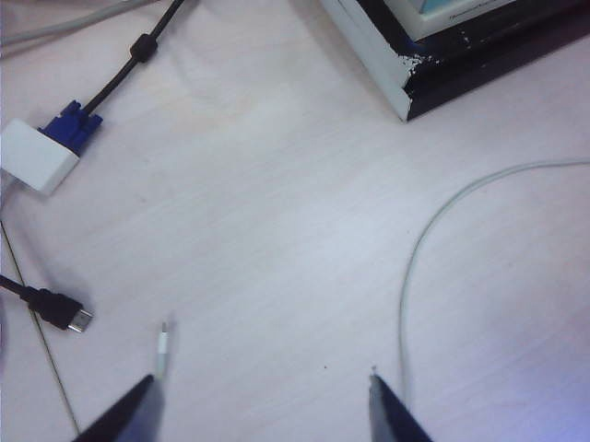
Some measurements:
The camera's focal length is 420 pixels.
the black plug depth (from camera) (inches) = 11
